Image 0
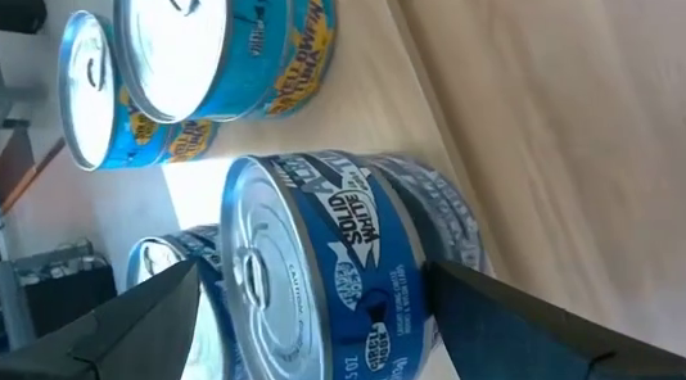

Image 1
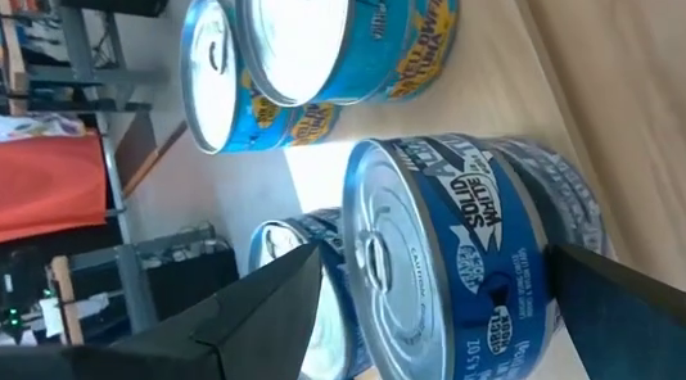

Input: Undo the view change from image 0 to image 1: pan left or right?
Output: Right.
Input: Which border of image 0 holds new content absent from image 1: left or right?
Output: Right.
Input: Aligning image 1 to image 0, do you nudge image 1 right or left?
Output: Left.
